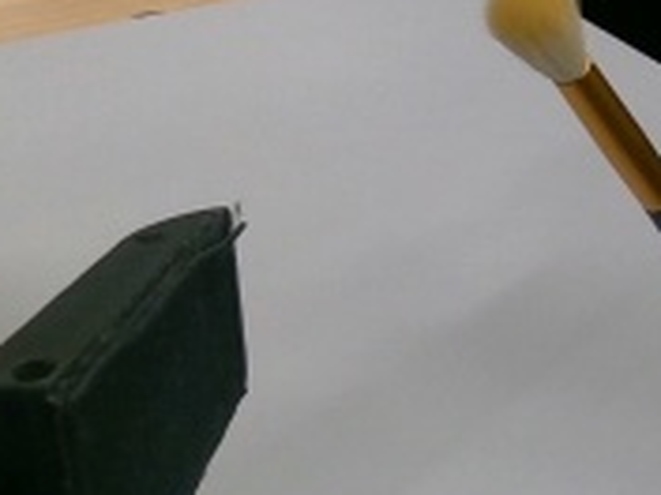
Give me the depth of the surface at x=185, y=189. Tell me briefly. Depth: 356 mm.
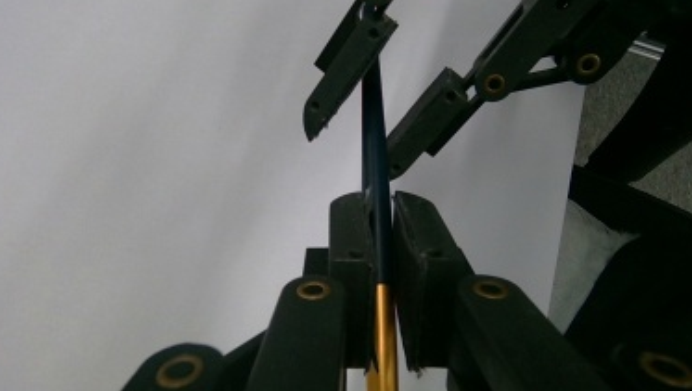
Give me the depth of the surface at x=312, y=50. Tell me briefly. Depth: 245 mm.
